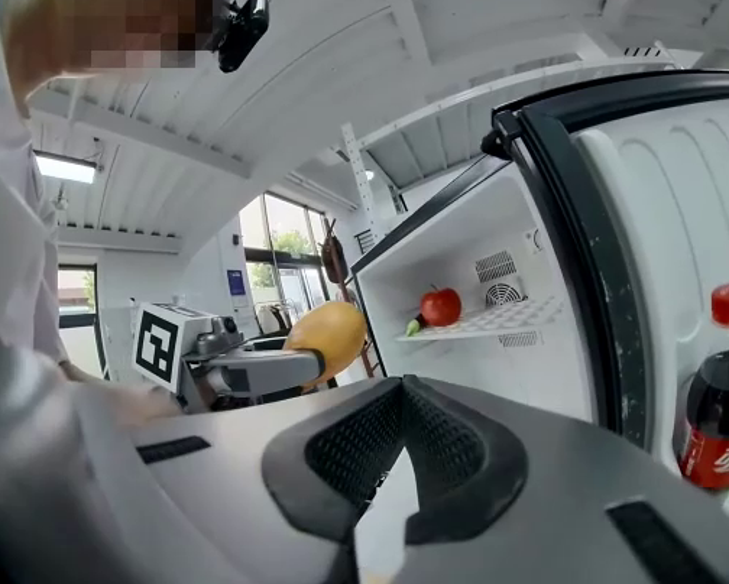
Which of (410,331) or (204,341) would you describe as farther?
(410,331)

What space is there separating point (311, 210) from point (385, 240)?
6.394 metres

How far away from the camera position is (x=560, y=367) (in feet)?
0.971

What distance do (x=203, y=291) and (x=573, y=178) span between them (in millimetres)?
3935

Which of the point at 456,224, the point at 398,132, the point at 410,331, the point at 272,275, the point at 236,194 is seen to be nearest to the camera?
the point at 456,224

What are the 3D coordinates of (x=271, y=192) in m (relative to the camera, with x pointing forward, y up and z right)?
(4.845, 2.303, -2.299)

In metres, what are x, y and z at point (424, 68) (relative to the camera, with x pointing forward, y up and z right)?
(1.150, 1.730, 0.393)

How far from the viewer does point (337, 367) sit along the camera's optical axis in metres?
0.193

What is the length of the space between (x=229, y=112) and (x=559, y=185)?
2.158 m

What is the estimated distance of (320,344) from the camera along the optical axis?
189mm

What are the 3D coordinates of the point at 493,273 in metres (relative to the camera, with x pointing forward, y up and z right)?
(0.386, 0.032, 0.256)

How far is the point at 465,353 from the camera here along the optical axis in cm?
50.3

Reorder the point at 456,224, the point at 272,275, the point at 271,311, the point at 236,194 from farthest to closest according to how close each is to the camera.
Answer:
1. the point at 272,275
2. the point at 271,311
3. the point at 236,194
4. the point at 456,224

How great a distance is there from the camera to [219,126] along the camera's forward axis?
4.551 feet

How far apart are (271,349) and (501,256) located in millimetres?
404

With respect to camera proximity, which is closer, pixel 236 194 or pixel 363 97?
pixel 363 97

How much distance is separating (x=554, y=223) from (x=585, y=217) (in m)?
0.019

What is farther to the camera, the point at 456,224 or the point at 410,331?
the point at 410,331

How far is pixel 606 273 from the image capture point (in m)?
0.075

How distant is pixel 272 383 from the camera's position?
168 mm

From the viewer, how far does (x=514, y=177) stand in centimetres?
14.2

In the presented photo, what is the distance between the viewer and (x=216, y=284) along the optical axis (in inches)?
129.06

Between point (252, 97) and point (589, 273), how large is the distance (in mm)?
2103
